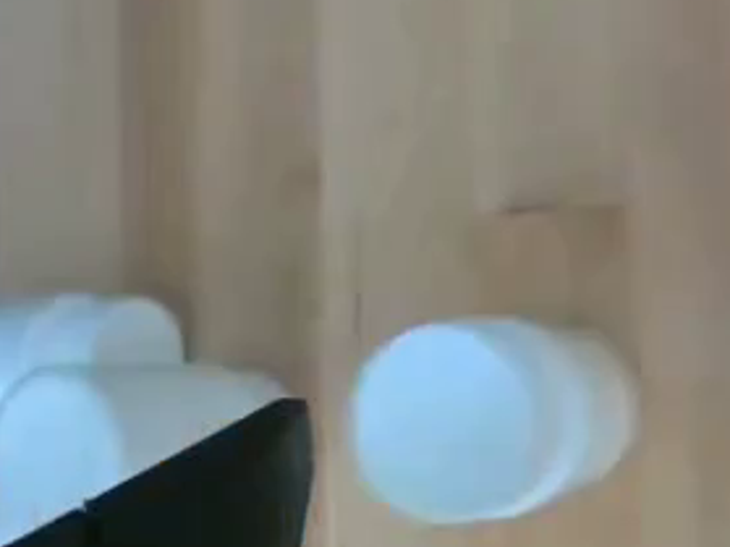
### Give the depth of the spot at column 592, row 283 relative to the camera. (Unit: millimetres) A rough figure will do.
about 207 millimetres

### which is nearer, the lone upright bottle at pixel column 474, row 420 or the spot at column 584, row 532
the lone upright bottle at pixel column 474, row 420

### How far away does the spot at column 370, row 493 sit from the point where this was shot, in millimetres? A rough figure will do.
about 234 millimetres

